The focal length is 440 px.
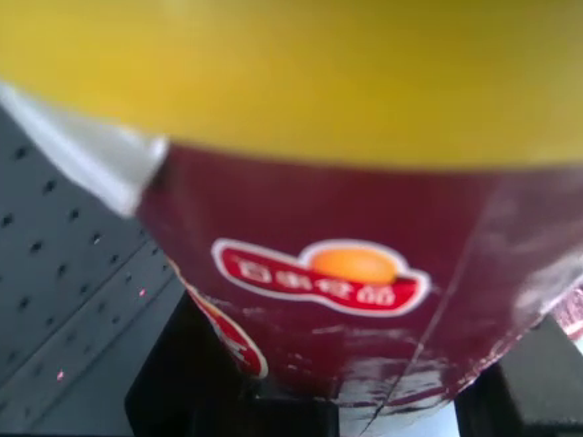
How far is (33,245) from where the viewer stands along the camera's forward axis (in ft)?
0.781

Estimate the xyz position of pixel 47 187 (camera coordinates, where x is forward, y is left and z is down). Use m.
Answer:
(0.228, 0.124, -0.016)

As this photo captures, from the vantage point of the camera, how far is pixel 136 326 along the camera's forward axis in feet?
1.068

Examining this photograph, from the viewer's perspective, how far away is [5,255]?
0.733 feet

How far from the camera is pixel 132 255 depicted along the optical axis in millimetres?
298

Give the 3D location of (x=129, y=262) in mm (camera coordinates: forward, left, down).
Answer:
(297, 108, 29)

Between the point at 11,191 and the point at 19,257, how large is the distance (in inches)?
1.51

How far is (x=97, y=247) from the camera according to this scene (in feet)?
0.885

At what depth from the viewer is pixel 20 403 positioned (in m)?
0.275

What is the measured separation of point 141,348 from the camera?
0.318 meters

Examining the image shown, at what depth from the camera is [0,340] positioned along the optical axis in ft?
0.799

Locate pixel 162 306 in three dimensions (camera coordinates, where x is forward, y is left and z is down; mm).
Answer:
(334, 97, 66)

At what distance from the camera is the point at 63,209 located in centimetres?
23.8
